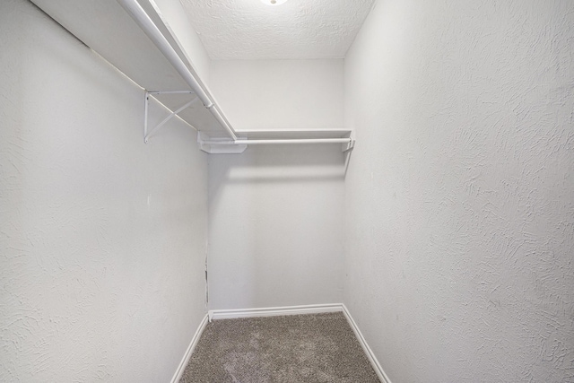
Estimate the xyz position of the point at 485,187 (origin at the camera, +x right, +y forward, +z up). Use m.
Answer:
(0.59, 0.70, 0.01)

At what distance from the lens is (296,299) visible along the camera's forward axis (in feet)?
7.37

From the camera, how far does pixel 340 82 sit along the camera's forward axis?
221 cm

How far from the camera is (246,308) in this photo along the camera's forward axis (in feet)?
7.27

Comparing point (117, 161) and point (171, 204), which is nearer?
point (117, 161)

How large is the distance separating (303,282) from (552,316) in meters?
1.87

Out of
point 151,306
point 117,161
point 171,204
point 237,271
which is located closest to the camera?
point 117,161

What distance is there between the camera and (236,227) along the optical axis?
7.20ft

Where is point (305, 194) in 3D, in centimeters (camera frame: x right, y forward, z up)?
(18, 223, -3)

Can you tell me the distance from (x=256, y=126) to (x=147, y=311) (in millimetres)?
1650

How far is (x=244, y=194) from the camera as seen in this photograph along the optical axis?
2.20 m

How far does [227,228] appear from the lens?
7.18 ft

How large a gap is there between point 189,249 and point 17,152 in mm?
1227

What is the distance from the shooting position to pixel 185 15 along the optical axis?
1573 mm

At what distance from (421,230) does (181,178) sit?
1.40 meters

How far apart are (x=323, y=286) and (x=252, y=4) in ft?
7.63

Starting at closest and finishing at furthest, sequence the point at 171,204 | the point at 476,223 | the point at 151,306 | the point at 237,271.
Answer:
the point at 476,223 < the point at 151,306 < the point at 171,204 < the point at 237,271

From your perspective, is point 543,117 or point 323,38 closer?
point 543,117

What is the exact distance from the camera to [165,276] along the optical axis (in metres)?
1.30

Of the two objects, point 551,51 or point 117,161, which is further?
point 117,161

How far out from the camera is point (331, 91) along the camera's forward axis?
7.28 ft

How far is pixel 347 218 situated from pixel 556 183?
1616mm

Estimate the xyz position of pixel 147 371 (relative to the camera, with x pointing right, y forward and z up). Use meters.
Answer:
(-0.66, 1.10, -0.85)
